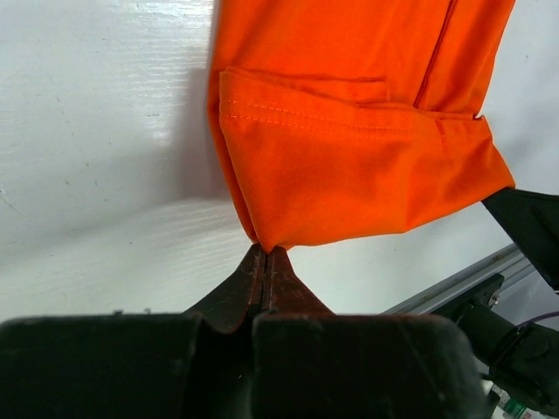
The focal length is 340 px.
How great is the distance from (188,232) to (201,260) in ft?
0.07

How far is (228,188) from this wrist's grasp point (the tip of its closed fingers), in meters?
0.05

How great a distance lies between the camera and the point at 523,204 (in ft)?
0.83

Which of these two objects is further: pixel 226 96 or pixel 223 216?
pixel 223 216

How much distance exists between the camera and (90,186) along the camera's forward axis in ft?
0.48

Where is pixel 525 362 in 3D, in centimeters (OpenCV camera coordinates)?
(26.5, 16.2, 36.8)

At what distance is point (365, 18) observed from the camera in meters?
0.18

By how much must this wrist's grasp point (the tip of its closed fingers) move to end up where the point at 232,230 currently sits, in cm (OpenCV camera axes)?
(-2.3, -0.7, 4.8)

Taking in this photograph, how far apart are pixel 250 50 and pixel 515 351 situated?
424 mm

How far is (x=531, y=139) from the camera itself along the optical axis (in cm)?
37.5

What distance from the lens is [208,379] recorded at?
0.05 m

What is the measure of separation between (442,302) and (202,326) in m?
0.44

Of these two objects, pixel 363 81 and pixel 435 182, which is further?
pixel 435 182

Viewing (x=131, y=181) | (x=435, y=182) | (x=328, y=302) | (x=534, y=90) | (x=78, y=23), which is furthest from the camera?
(x=534, y=90)

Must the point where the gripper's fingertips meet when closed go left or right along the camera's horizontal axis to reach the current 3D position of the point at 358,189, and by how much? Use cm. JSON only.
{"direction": "right", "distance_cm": 4.9}

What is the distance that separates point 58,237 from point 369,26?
187 mm

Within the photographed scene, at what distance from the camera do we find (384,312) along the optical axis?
1.152 feet

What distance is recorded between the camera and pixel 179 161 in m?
0.16

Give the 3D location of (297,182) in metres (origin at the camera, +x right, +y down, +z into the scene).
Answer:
(0.008, -0.016, 0.169)

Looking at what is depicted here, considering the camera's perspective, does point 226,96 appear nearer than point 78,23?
No

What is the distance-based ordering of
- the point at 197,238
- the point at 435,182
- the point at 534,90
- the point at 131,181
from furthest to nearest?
the point at 534,90
the point at 435,182
the point at 197,238
the point at 131,181

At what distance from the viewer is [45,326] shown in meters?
0.03

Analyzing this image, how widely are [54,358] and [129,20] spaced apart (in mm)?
135

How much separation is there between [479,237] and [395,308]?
15.0 cm

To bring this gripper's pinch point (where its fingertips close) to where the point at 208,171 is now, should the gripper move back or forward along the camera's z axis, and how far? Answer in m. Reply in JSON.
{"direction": "forward", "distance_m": 0.024}

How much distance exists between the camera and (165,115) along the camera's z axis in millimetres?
150

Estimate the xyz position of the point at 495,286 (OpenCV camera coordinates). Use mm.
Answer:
(314, 106, 497)
